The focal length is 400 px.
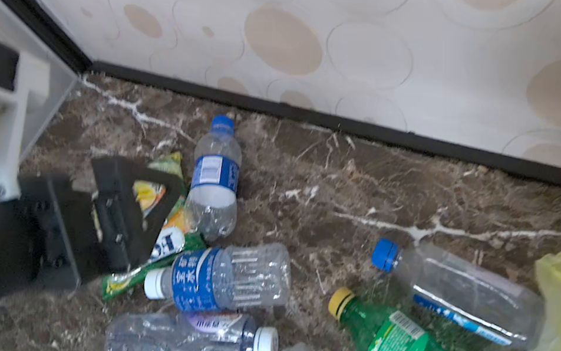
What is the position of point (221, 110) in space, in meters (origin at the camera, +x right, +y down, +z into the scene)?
(-0.086, -0.093, 0.601)

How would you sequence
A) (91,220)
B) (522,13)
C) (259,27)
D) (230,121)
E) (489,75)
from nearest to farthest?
(91,220) → (522,13) → (489,75) → (259,27) → (230,121)

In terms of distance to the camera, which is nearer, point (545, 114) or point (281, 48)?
point (545, 114)

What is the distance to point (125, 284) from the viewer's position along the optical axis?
1.628 feet

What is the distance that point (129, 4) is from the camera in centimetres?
55.9

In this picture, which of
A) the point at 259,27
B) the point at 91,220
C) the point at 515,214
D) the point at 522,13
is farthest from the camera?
the point at 259,27

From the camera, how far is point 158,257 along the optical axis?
49.9 centimetres

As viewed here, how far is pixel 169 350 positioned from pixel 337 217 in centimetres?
22.7

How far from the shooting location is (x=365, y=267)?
0.448 m

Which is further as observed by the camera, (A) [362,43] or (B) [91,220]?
(A) [362,43]

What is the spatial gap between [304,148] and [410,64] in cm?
17.3

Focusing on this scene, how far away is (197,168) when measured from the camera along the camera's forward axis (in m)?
0.499

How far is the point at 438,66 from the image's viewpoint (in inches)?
16.46

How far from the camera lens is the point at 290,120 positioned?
0.563m

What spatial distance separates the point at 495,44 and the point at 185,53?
1.414 ft

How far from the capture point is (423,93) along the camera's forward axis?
463 mm

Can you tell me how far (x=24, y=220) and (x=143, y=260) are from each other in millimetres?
68

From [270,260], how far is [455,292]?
184mm

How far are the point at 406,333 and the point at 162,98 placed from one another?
19.00 inches

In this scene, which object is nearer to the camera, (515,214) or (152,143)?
(515,214)

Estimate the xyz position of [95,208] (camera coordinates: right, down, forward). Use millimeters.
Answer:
(-112, 19, 252)

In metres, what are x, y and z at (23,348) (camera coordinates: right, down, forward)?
(-0.315, 0.199, 0.520)

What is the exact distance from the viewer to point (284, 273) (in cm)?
42.9
